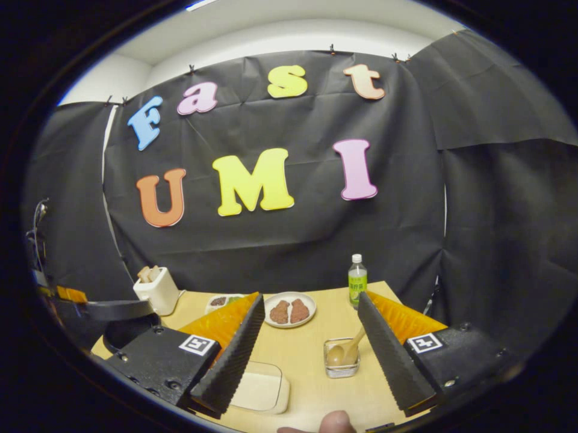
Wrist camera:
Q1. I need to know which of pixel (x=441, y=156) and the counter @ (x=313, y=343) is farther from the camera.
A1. pixel (x=441, y=156)

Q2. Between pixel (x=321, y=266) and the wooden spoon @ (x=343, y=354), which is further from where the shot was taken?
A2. pixel (x=321, y=266)

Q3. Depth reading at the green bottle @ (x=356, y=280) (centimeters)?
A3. 53.9 centimeters

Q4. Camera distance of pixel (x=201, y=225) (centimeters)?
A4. 84.3 centimeters

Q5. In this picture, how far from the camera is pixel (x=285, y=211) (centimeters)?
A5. 84.4 centimeters

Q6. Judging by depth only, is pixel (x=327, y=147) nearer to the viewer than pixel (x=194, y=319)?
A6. no

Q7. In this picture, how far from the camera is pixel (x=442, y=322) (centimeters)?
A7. 66.0 centimeters

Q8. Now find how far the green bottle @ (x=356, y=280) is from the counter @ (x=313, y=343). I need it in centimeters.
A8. 25.8 centimeters

